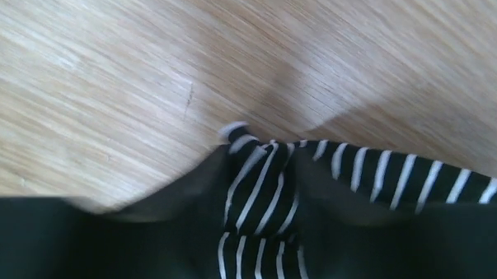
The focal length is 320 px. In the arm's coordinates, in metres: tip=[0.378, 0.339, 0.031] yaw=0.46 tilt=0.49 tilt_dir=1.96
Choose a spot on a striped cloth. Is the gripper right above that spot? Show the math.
Striped cloth: at (260, 272)
Going straight down, the gripper lands at: (258, 141)
Gap right in the picture ≈ 0.001 m
Gap up in the picture ≈ -0.056 m
Picture right, in the arm's axes = (cos(yaw), sin(yaw)) = (cos(0.46), sin(0.46)) = (0.896, 0.444)
Picture up, in the arm's axes = (-sin(yaw), cos(yaw)) = (-0.444, 0.896)
Move = gap right · picture right + gap up · picture up = 0.001 · (0.896, 0.444) + (-0.056) · (-0.444, 0.896) = (0.026, -0.050) m
New position = tip + move = (0.378, 0.339) + (0.026, -0.050) = (0.404, 0.289) m
Distance to move = √(0.026² + (-0.050)²) = 0.056 m
Lined up (within 0.02 m)? 0.056 ≥ 0.02, so no
